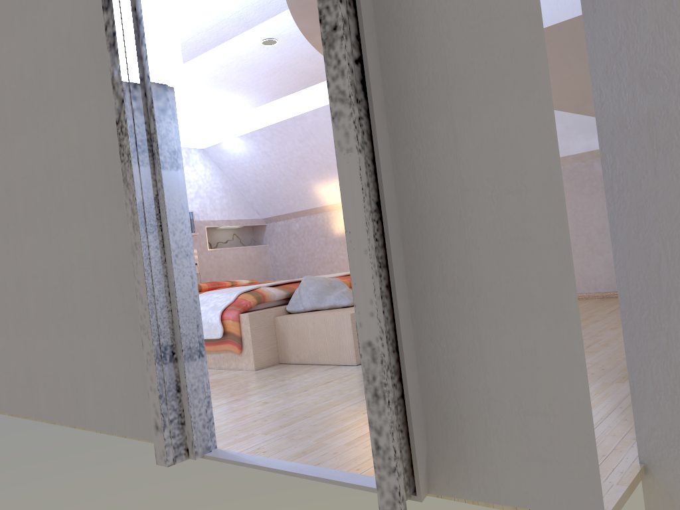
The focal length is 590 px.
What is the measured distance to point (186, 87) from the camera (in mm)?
5462

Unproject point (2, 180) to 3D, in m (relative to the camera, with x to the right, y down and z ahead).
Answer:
(-1.78, -0.39, 3.11)

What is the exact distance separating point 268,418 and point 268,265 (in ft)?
18.3

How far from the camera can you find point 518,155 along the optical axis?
1310 millimetres

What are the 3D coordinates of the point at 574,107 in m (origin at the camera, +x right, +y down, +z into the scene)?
(1.96, -1.24, 4.94)

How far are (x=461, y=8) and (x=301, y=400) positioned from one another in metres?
1.89

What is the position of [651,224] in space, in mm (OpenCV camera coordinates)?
(776, -77, 1466)

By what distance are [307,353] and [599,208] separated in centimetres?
314

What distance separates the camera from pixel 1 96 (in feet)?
9.99

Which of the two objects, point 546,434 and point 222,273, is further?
point 222,273

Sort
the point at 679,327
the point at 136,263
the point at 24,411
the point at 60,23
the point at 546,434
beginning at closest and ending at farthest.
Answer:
the point at 546,434 < the point at 679,327 < the point at 136,263 < the point at 60,23 < the point at 24,411

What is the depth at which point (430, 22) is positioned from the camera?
143 centimetres

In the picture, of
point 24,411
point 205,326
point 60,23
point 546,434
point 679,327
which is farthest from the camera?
point 205,326

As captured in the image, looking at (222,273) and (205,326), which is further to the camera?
(222,273)

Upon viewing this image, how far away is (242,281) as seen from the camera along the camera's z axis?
20.2 ft

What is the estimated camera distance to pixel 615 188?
151cm

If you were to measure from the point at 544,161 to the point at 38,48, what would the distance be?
2486 millimetres

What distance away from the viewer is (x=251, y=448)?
2.06m

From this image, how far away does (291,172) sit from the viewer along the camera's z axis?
6995 millimetres

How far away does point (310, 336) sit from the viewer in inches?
143

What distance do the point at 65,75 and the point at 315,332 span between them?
1934 mm

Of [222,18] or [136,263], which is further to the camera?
[222,18]

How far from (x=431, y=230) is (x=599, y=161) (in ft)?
14.3
